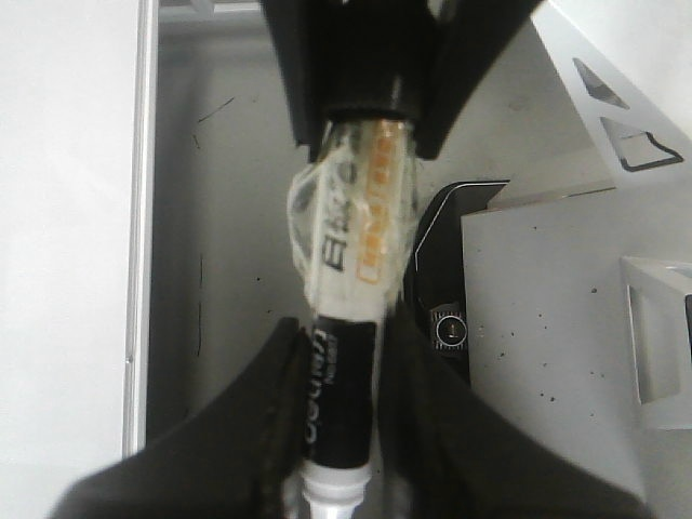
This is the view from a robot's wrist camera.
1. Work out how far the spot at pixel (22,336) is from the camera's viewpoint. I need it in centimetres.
Roughly 32.4cm.
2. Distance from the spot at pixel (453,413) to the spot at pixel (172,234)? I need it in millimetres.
That's roughly 1064mm.
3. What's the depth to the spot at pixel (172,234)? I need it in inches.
It's about 42.4in away.
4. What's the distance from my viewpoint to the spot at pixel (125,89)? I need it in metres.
0.403m.
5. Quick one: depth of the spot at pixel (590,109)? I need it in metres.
The spot at pixel (590,109) sits about 0.418m away.
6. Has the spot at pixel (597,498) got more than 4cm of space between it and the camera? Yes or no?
Yes.
